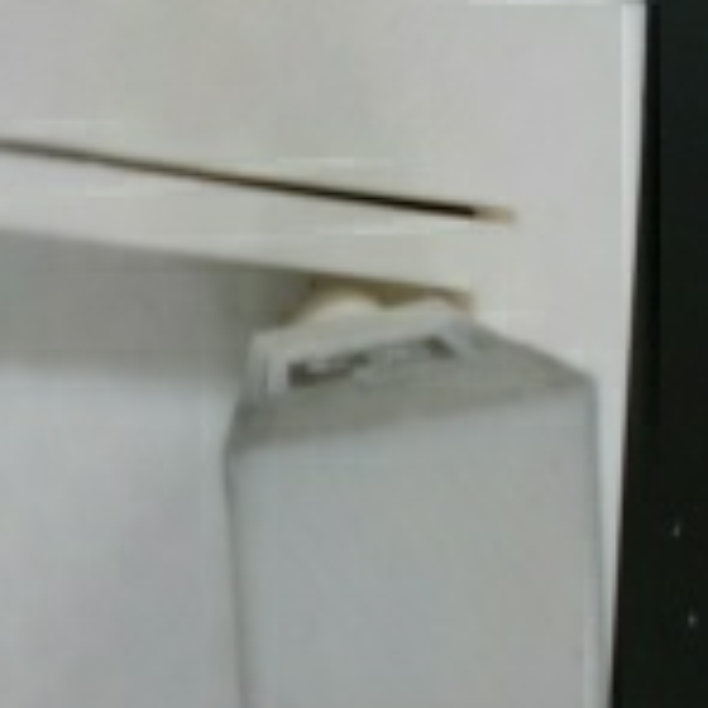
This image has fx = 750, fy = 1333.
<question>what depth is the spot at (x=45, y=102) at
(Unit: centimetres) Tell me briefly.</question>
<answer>Approximately 11.9 centimetres.</answer>
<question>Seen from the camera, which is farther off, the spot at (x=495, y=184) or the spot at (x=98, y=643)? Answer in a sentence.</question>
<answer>I think the spot at (x=98, y=643).</answer>
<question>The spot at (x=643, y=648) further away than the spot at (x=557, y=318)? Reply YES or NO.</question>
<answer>YES</answer>
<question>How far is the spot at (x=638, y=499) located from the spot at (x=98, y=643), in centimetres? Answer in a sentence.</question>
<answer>I get 11.3 centimetres.</answer>
